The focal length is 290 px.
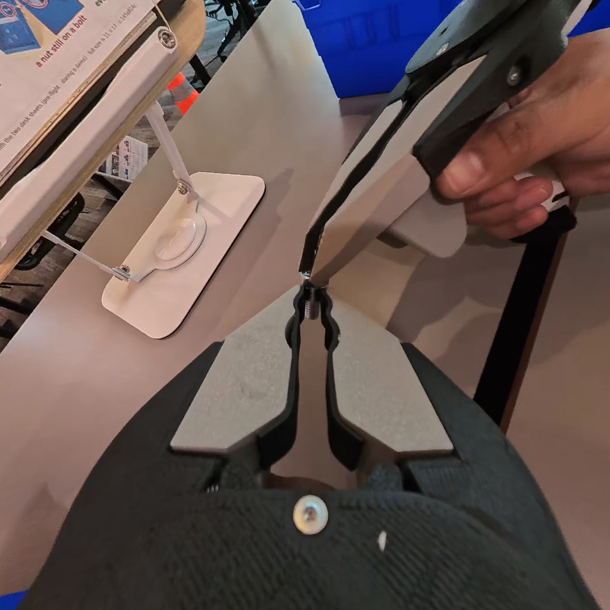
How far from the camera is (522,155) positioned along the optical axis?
0.370 feet

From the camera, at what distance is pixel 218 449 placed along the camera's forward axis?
0.063m

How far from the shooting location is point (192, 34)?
25.1 centimetres

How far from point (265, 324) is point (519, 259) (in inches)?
7.58

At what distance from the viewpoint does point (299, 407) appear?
214 millimetres

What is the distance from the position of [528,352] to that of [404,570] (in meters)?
0.178

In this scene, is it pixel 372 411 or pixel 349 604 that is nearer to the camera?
pixel 349 604

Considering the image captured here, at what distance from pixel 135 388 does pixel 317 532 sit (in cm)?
30.4

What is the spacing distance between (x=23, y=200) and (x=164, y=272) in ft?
0.547

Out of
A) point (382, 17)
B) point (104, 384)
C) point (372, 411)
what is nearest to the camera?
point (372, 411)

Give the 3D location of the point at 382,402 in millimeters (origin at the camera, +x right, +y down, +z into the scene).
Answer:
(20, 26, 73)

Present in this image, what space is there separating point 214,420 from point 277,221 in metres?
0.275

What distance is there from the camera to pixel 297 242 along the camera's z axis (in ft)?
0.957

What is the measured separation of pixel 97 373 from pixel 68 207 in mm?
1661

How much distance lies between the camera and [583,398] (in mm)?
151

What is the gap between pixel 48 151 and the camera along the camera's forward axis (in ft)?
0.673

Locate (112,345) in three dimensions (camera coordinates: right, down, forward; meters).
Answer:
(-0.222, 0.047, 0.338)

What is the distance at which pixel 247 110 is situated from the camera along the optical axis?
1.510ft

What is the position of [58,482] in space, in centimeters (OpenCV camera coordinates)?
(-23.7, 17.1, 27.8)

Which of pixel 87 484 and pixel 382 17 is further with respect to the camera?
pixel 382 17

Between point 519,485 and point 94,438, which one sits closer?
point 519,485

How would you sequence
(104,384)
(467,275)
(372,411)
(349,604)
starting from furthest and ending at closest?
(104,384)
(467,275)
(372,411)
(349,604)

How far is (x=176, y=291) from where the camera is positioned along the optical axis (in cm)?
32.9
